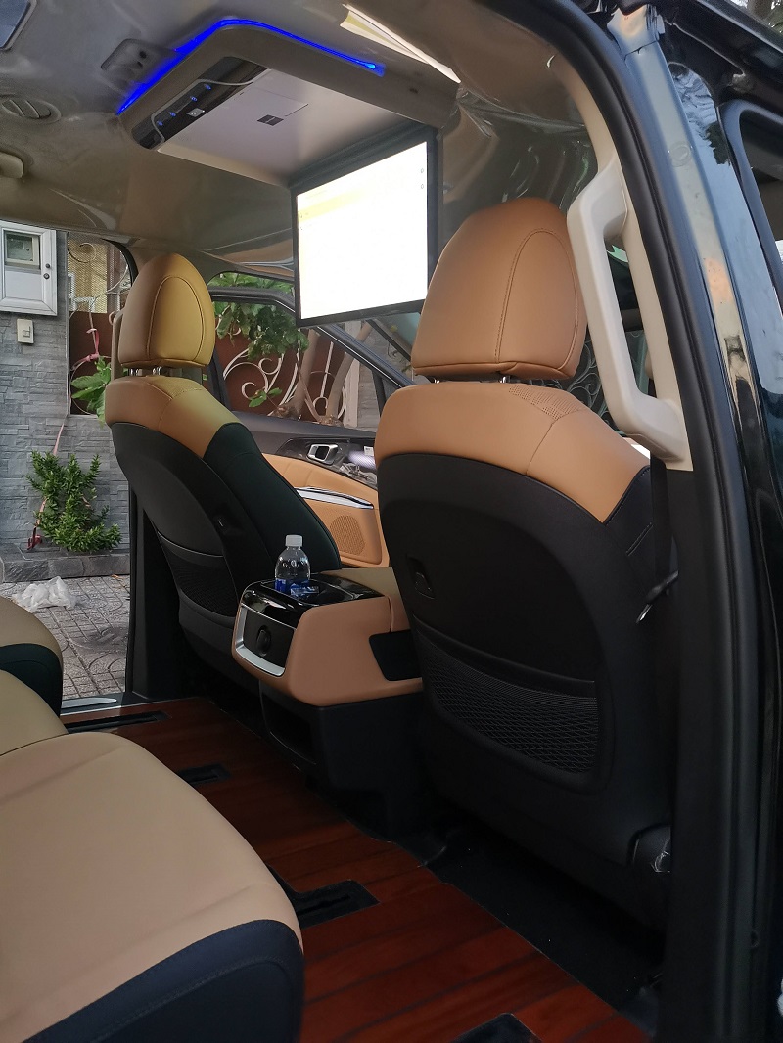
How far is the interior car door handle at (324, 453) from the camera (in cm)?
280.0
